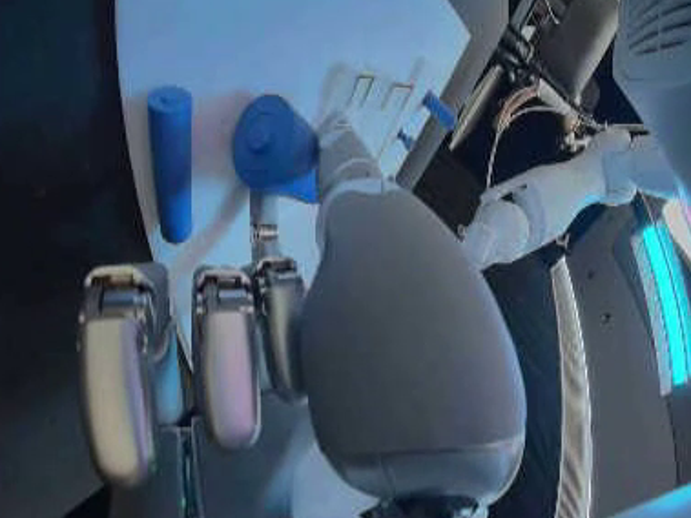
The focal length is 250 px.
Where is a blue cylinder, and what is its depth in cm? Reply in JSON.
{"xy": [168, 161], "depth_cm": 7.0}
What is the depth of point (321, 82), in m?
0.127
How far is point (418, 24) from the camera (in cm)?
15.6
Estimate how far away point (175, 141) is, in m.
0.067
